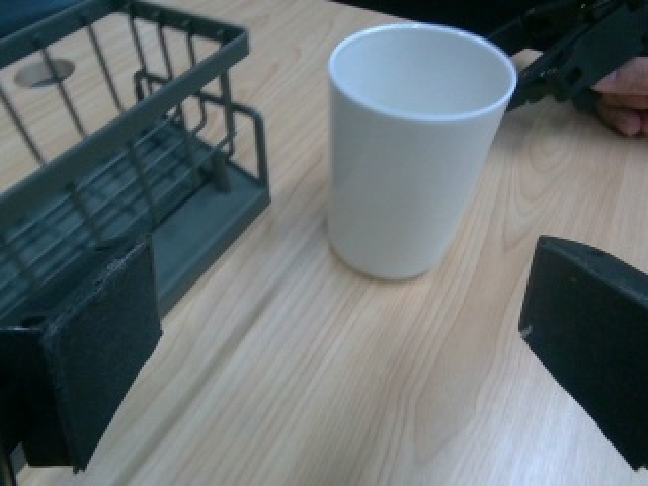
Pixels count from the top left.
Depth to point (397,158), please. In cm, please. approximately 16.7 cm
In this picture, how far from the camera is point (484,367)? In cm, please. approximately 20.4 cm
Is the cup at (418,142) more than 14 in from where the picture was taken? no
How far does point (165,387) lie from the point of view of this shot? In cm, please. approximately 19.1 cm
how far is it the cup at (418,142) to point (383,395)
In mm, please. approximately 108 mm
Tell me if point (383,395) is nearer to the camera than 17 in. yes
